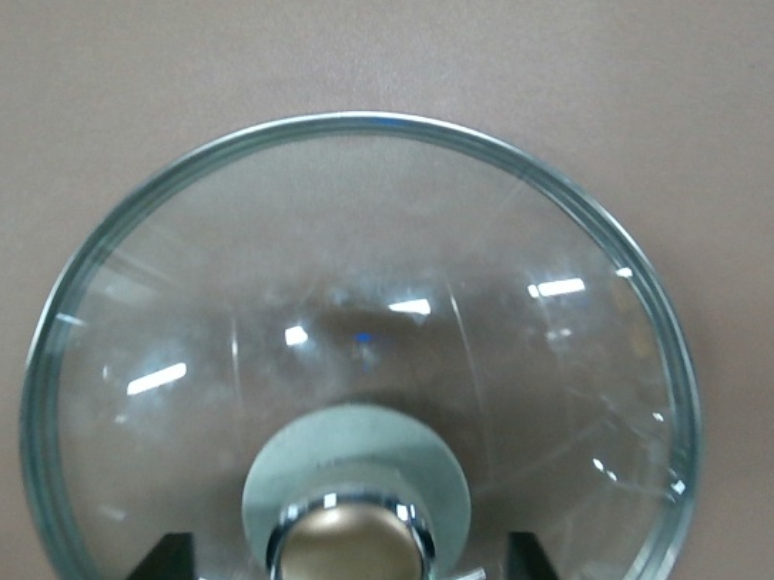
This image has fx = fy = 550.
Counting only the direction the gripper points, the lid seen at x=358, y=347 is ahead of the jaw tips by 34 millimetres.
The sideways and vertical offset from the gripper's axis to the lid is 1 millimetre right and 56 millimetres up.
